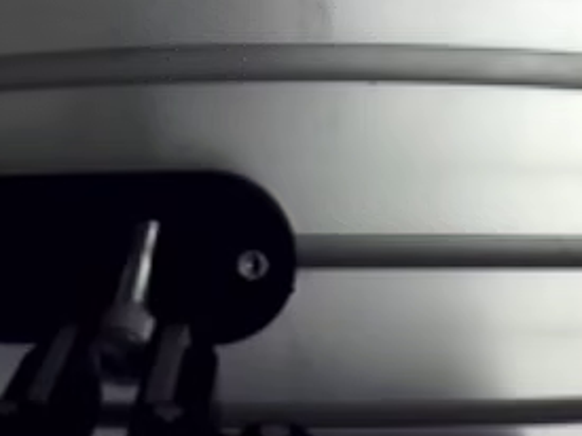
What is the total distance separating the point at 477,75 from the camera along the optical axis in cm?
20.7

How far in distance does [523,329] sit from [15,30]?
160mm

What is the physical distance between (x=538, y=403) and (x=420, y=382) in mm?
40

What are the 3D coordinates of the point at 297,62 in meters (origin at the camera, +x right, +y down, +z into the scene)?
(0.002, -0.040, 0.207)

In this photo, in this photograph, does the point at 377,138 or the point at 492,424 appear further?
the point at 492,424

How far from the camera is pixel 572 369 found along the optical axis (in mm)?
225

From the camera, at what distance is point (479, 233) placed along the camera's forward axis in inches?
8.39

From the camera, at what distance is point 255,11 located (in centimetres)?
19.8

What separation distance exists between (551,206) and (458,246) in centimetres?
2.8

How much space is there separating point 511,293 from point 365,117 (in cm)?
6.4

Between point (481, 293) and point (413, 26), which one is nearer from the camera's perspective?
point (413, 26)

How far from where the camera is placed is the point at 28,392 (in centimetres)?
14.3

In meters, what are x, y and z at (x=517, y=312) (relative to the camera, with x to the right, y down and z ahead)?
(0.063, 0.026, 0.220)

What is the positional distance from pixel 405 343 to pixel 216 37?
0.319 ft

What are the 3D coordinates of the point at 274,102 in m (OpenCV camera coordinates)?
(-0.004, -0.029, 0.204)

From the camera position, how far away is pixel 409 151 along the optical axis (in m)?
0.21

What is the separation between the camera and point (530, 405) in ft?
0.77

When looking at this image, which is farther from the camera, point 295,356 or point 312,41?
point 295,356

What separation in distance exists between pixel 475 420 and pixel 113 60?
5.76 inches

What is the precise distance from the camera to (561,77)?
20.8 centimetres

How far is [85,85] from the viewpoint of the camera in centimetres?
20.3
